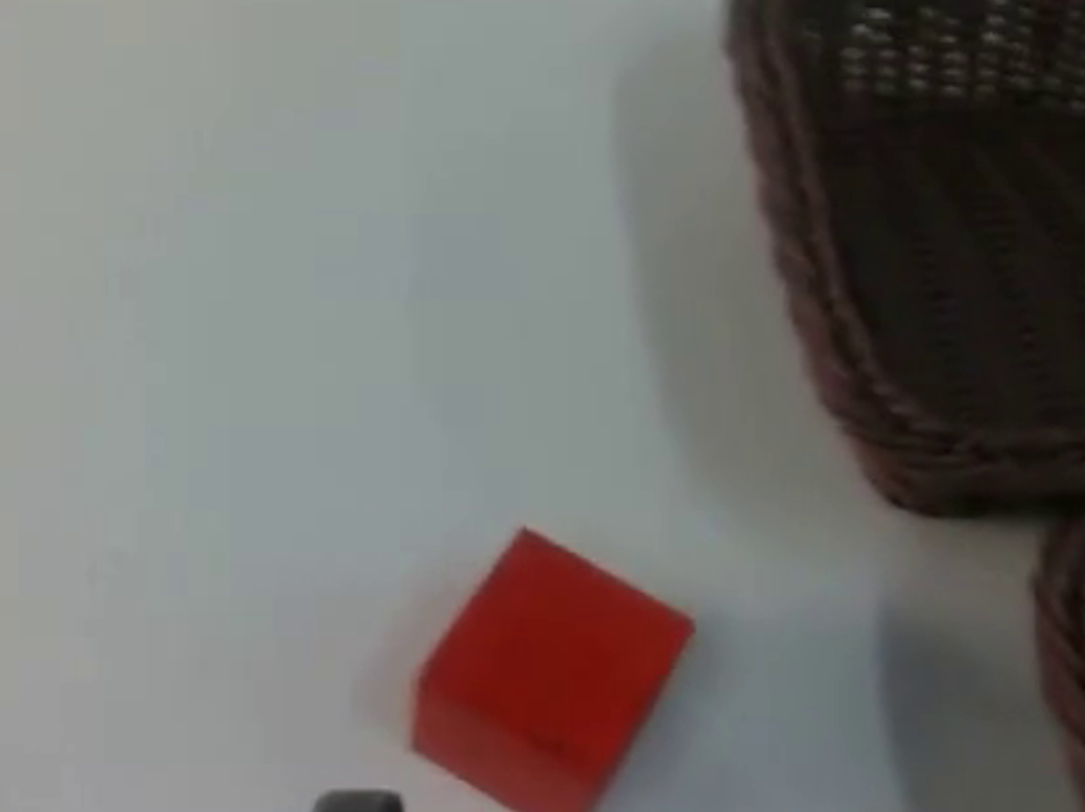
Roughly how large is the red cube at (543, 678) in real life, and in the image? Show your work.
Real size: about 6.2 cm
Endpoints: (479, 786), (607, 573)
Size in the image = sqrt((607 - 479)^2 + (786 - 573)^2) = 249 px
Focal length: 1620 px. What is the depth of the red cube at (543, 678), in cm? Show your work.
Distance from the camera = focal length * real size / size in the image = 1620 * 6.2 / 249 = 40.3 cm
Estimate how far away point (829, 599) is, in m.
0.441
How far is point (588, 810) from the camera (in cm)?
38.4
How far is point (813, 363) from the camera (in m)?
0.400
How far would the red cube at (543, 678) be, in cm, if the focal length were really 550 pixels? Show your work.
Distance from the camera = focal length * real size / size in the image = 550 * 6.2 / 249 = 13.7 cm
